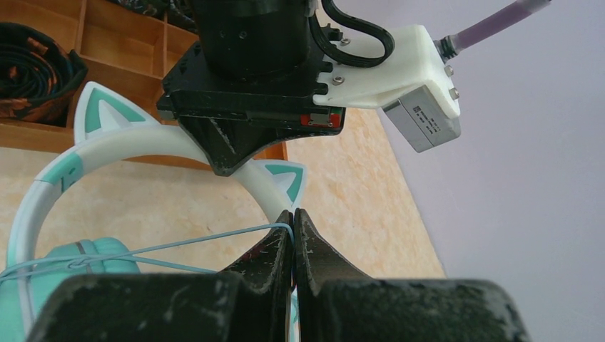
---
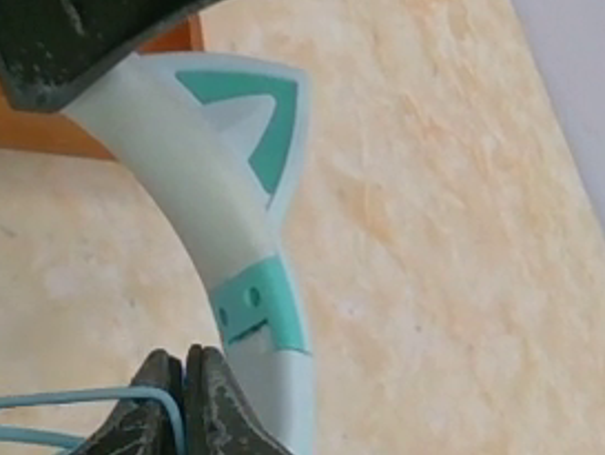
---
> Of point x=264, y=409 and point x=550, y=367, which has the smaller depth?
point x=264, y=409
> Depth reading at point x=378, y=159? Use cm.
56.4 cm
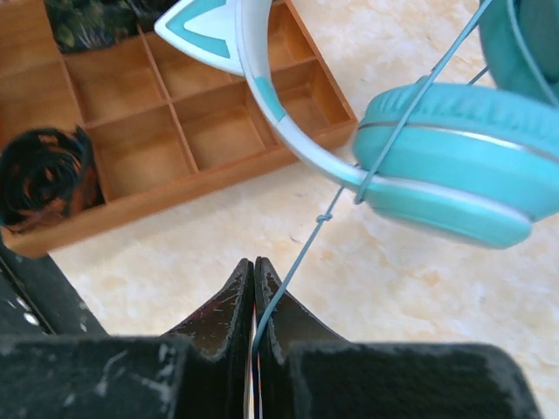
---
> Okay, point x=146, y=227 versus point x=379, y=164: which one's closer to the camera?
point x=379, y=164
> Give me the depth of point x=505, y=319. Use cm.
39.7 cm
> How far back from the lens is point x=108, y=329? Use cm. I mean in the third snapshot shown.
33.8 cm
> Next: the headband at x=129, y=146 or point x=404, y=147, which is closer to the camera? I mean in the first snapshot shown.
the headband at x=129, y=146
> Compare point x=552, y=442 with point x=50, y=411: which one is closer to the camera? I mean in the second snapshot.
point x=50, y=411
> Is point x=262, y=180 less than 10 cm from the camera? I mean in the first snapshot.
no
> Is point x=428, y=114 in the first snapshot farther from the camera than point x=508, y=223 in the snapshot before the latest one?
no
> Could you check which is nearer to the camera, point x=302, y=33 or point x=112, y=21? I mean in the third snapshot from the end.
point x=302, y=33
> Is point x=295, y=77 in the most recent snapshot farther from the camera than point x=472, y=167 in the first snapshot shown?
no
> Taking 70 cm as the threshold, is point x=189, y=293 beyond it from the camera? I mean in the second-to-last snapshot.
no
